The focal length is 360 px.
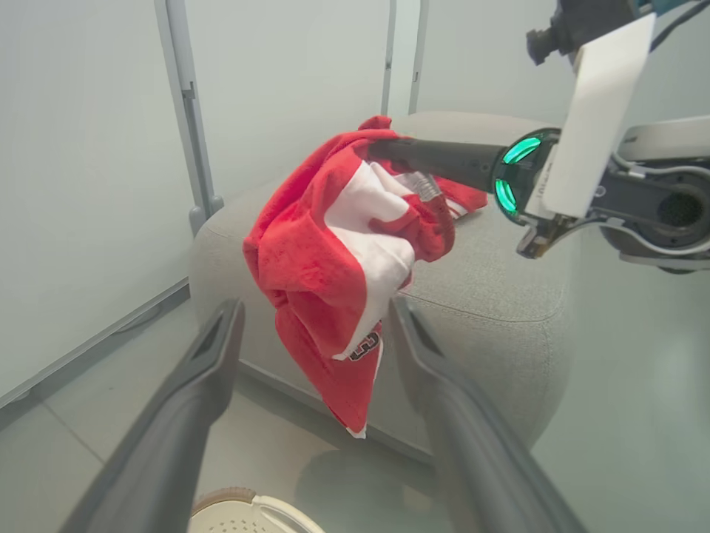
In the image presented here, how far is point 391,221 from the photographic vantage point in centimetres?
21.9

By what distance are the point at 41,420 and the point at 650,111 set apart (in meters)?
1.887

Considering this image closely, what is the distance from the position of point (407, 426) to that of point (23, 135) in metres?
0.725

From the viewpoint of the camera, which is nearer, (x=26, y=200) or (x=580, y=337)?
(x=26, y=200)

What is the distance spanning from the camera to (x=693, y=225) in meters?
0.178

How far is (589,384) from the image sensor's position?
2.508ft

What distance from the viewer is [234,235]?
53.9 centimetres

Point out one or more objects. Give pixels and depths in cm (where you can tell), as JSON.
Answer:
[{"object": "seat", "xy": [499, 296], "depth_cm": 41.9}, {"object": "basket", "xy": [264, 515]}]

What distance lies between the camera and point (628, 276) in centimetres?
112.4

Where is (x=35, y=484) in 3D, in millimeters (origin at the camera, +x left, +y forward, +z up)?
(523, 510, -359)

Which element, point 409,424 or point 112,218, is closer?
point 409,424

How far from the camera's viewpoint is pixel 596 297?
102.4 cm

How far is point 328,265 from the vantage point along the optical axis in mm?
198

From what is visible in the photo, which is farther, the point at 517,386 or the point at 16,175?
the point at 16,175

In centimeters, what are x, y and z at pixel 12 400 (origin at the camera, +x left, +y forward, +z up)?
(69.0, 63.5, -26.9)

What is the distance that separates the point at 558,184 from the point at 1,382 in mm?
843

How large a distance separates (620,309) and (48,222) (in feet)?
4.306

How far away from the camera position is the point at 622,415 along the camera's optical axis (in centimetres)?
70.1
